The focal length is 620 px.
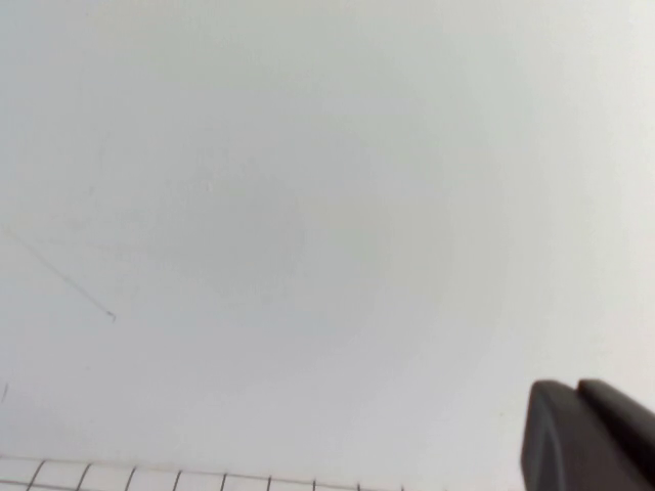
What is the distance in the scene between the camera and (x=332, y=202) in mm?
495

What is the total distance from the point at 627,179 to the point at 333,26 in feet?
0.823

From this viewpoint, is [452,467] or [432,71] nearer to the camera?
[432,71]

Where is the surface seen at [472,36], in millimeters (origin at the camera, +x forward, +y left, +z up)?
(428, -100, 152)

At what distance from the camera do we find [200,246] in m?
0.521

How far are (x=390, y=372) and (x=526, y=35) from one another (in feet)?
1.024

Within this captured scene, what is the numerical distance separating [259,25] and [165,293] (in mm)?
244

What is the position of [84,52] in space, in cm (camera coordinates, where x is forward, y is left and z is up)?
(44.2, 17.0, 14.6)

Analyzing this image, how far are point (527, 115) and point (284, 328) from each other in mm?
271

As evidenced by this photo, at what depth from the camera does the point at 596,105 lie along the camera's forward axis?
449 mm

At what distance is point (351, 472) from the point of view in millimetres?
651

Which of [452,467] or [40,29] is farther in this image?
[452,467]

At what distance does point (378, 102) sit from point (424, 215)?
0.100 m

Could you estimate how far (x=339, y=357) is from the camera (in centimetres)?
57.4

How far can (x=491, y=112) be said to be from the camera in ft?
1.489

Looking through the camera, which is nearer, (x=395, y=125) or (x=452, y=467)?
(x=395, y=125)

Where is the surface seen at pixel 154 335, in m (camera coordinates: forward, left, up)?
(0.572, 0.158, -0.070)

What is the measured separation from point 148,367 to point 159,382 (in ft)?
0.062

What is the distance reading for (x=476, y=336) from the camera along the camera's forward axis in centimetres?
55.7

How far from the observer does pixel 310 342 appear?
22.32 inches

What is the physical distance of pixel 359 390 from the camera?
59.4 cm
